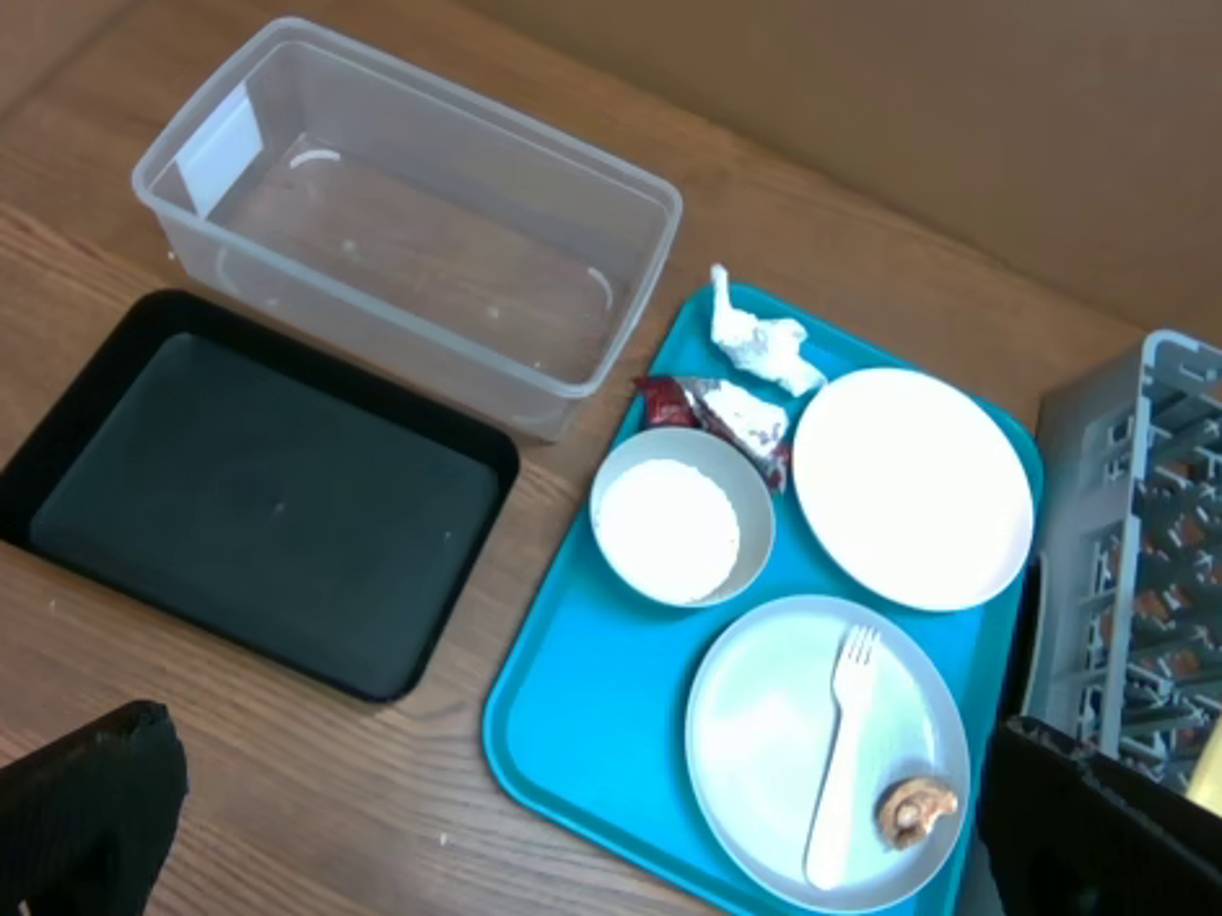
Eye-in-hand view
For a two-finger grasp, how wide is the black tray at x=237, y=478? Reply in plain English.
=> Width-wise, the black tray at x=237, y=478 comes in at 18.8 cm.
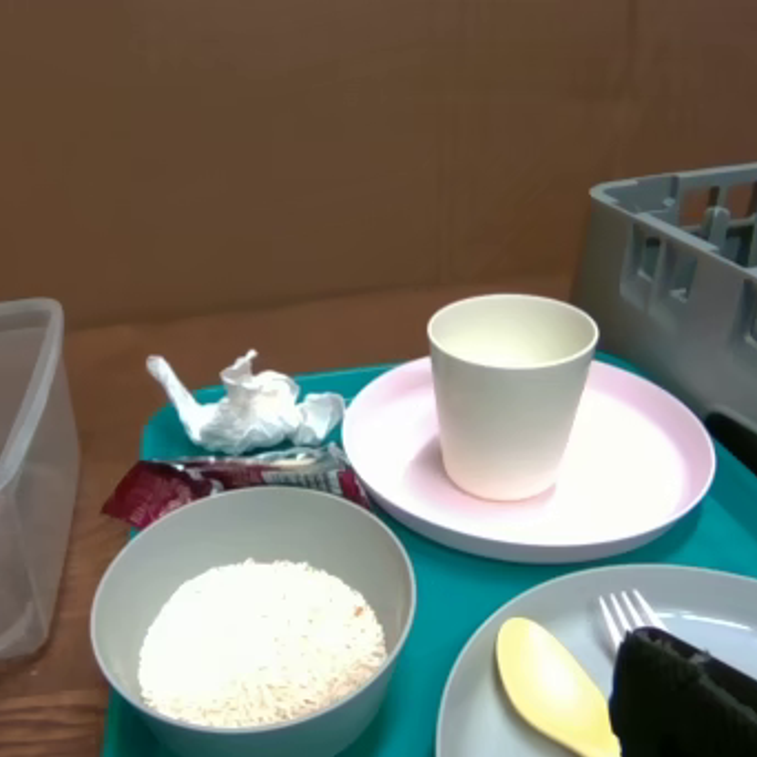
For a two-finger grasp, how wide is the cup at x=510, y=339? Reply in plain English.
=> Width-wise, the cup at x=510, y=339 comes in at 6.3 cm.
